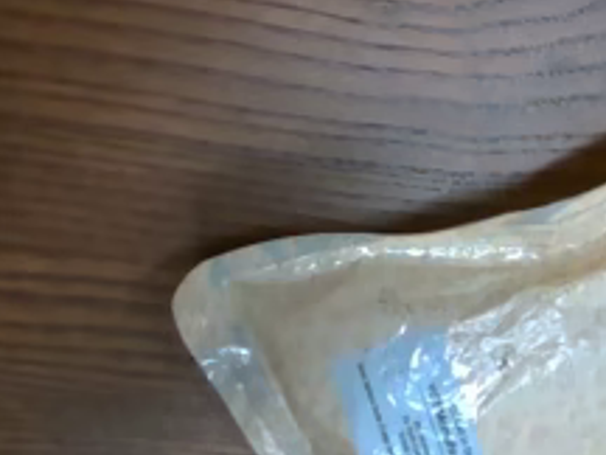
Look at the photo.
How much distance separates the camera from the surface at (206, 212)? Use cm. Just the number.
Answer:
28.1
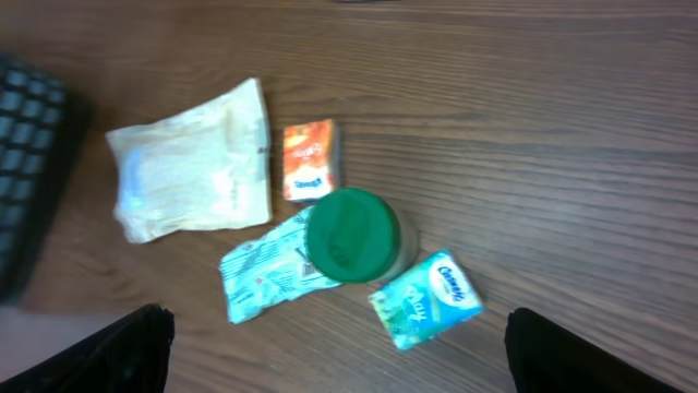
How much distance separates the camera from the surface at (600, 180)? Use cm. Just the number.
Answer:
26.6
